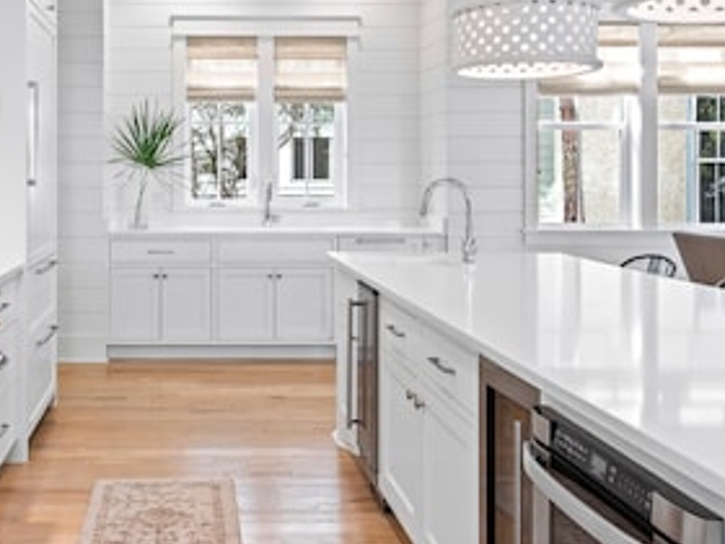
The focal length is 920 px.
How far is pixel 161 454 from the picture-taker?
4112 mm

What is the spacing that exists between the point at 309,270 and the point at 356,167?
95 cm

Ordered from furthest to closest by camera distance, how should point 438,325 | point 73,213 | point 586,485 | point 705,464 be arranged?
point 73,213, point 438,325, point 586,485, point 705,464

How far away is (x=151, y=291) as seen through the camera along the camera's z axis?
5998mm

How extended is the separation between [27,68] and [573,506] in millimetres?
3043

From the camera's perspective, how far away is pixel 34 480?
3.66 m

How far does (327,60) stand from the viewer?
6.62m

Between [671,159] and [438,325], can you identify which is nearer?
[438,325]

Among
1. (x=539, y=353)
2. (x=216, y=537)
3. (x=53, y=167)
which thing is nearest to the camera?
(x=539, y=353)

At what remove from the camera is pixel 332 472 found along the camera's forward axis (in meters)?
3.96

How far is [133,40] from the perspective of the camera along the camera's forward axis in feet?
20.7

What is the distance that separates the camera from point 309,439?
4.46m

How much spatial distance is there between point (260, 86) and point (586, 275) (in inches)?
140

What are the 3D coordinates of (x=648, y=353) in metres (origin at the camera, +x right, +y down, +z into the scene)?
(0.57, 0.16, 2.07)

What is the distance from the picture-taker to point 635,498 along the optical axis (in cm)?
148

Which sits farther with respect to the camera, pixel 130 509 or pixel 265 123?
pixel 265 123

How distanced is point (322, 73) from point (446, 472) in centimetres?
455

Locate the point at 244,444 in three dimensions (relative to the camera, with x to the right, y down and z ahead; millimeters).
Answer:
(-553, 789, 4323)

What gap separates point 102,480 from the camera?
3711 mm

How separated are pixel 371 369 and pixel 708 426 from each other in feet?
7.11

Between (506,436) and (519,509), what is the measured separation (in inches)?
6.2

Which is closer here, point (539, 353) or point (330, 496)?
point (539, 353)

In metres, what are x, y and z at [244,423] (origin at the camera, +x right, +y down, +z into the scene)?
(-0.60, 0.75, 4.68)
